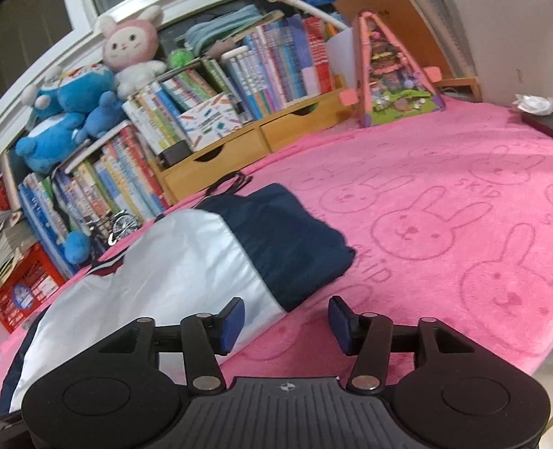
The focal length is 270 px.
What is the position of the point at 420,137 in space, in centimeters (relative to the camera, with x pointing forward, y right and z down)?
(35.4, 21.8, -13.6)

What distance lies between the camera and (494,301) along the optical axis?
0.366ft

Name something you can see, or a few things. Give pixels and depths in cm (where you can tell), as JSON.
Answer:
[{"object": "pale wall", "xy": [517, 38]}, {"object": "pink blanket", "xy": [444, 215], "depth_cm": 19.4}]

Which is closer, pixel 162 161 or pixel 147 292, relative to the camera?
pixel 147 292

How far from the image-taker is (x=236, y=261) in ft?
0.699

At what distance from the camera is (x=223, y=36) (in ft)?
1.839

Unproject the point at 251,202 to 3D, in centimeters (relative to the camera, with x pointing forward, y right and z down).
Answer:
(27.7, -2.6, -2.3)

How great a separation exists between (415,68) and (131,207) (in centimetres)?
69.9

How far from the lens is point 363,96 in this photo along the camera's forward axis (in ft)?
1.536

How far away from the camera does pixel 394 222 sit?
218 millimetres

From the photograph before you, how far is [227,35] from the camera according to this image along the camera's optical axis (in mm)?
556

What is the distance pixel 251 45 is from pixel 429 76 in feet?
1.309

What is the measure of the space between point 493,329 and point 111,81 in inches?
30.81

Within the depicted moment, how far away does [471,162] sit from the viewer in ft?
0.793

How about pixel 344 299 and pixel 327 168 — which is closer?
pixel 344 299

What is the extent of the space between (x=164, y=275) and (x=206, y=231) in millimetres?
61

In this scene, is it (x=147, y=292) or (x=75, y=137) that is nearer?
(x=147, y=292)

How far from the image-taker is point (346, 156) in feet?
1.333
